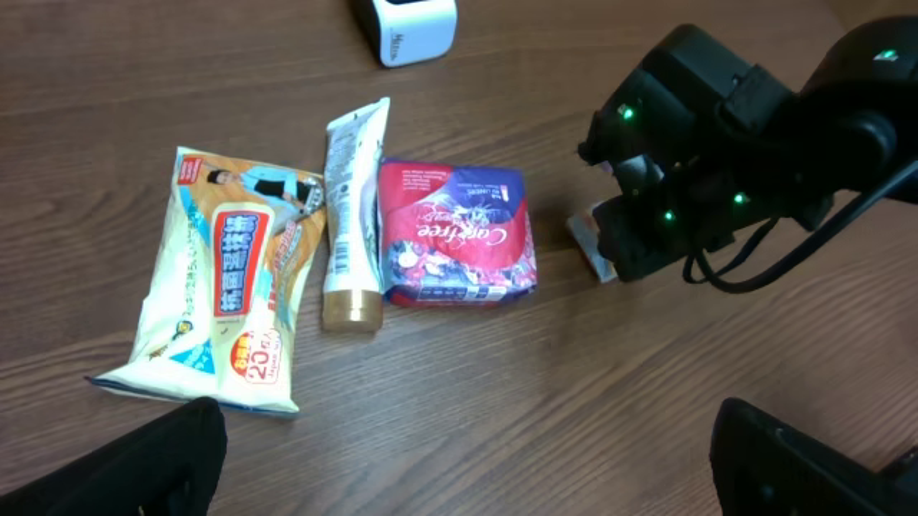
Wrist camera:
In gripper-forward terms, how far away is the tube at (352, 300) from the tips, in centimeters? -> 23.7 centimeters
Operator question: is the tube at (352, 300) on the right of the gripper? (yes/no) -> no
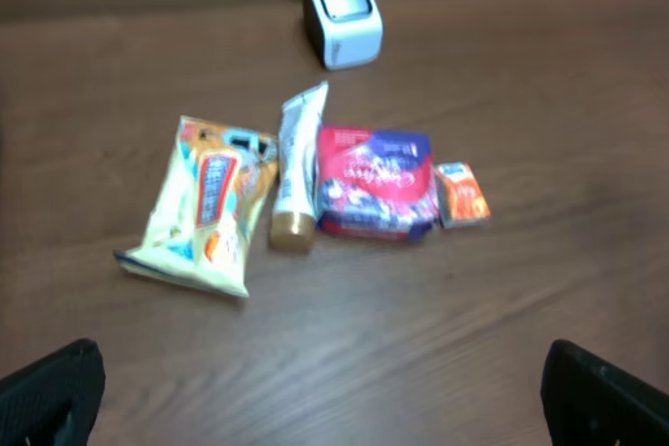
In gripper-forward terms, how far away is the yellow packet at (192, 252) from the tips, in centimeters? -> 28.8 centimeters
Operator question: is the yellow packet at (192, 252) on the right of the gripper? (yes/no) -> no
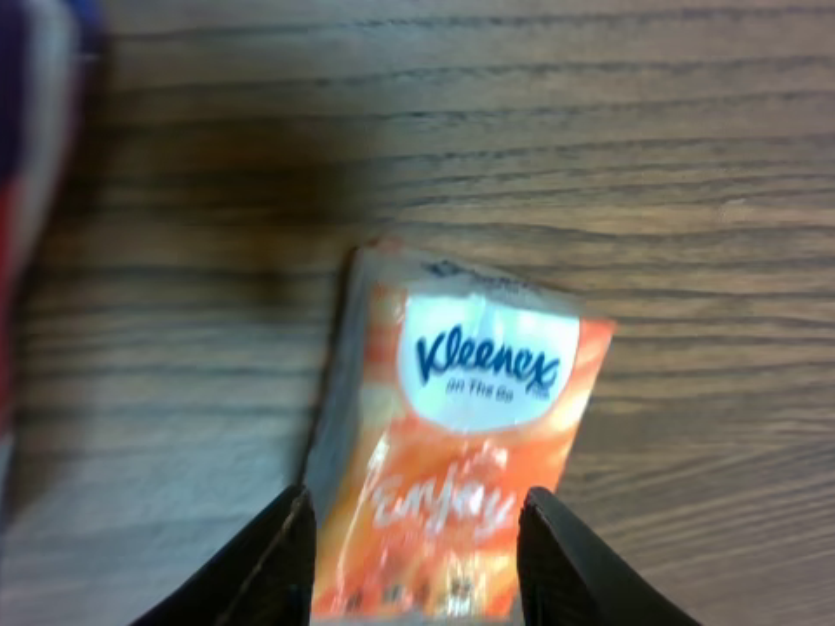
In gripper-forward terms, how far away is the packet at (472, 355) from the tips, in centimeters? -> 1.8 centimeters
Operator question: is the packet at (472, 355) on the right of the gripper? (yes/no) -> yes
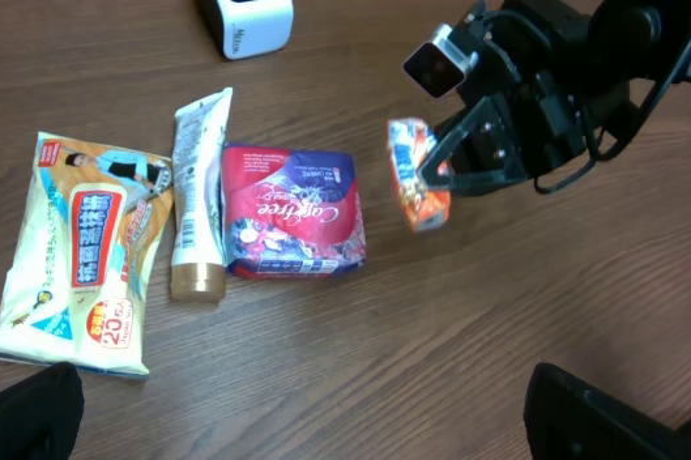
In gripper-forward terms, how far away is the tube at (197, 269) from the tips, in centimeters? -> 23.8 centimeters
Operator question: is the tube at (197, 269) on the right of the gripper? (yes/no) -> no
